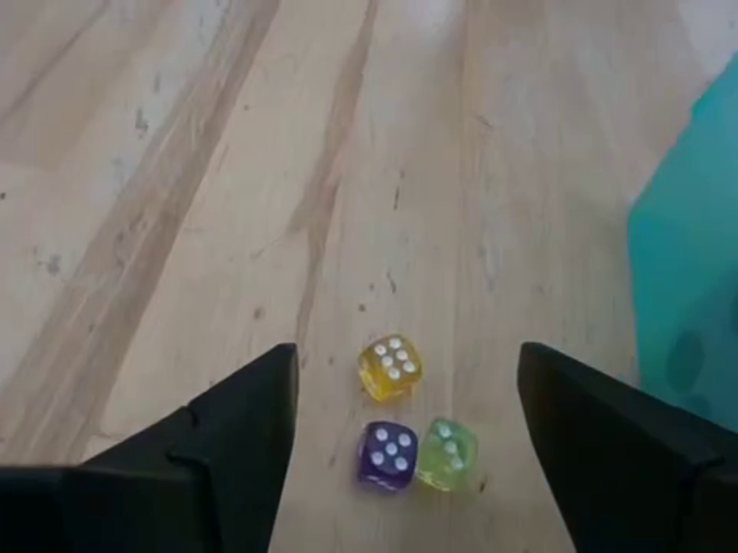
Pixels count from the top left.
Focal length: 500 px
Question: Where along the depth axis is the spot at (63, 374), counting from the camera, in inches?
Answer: About 4.9 in.

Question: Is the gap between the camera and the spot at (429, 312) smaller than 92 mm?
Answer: no

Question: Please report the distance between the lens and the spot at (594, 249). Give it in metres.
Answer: About 0.183 m from the camera.

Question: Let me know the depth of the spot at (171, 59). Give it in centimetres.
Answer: Its depth is about 19.8 cm.

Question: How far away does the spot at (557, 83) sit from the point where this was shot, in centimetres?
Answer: 23.8 cm from the camera.

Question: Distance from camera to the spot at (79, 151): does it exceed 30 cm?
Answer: no

